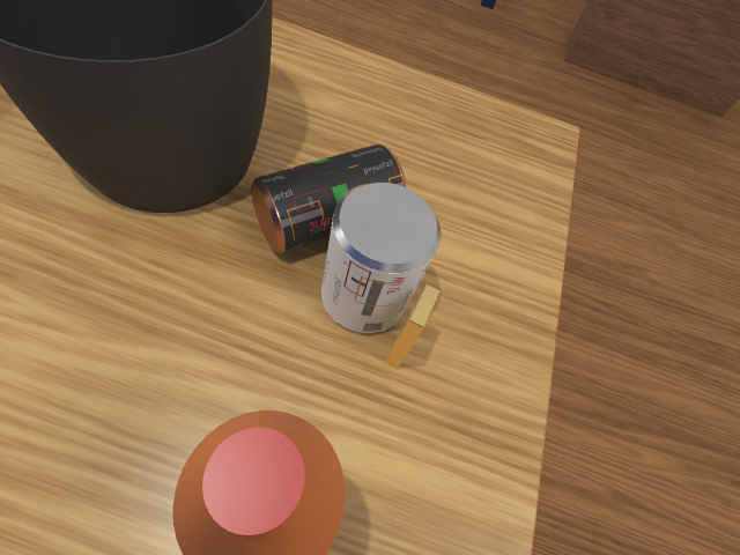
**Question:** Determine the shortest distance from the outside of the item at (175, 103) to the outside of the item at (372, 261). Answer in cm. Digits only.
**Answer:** 10

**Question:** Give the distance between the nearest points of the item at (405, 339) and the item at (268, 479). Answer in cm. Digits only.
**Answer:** 10

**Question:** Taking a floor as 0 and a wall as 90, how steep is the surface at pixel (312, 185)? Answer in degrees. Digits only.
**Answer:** 11

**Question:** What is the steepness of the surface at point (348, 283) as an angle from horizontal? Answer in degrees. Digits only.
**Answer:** 90

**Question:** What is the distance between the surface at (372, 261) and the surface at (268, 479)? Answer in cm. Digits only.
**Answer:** 17

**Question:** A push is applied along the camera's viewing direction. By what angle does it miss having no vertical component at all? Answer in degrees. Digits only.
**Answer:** 59

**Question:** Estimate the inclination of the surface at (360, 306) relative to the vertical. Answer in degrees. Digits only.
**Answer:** 0

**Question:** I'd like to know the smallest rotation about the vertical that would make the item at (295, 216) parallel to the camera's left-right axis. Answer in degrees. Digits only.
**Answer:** 28

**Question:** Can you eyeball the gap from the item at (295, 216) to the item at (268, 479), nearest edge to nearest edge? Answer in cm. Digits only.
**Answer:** 15

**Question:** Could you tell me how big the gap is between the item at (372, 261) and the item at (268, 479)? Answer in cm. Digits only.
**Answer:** 11

